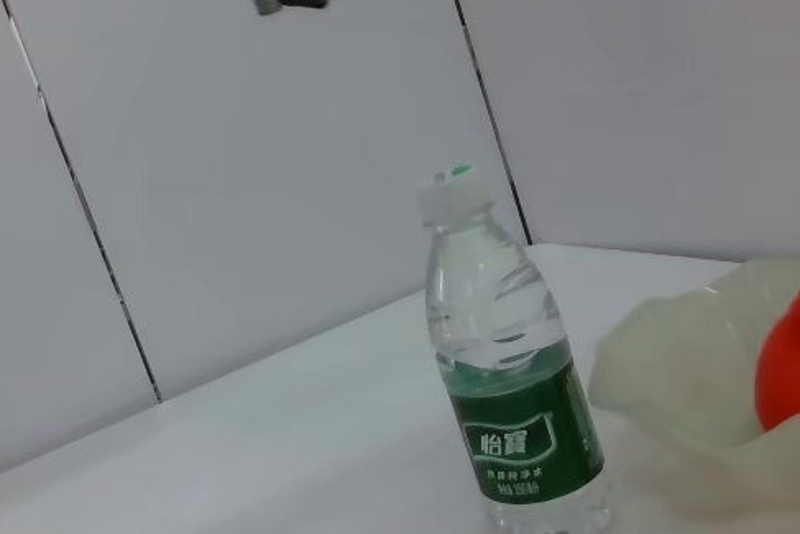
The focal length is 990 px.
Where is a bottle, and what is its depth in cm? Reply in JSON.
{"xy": [495, 322], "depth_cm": 43.5}
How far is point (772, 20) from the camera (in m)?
0.65
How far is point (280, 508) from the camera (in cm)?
59.7
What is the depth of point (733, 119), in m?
0.71
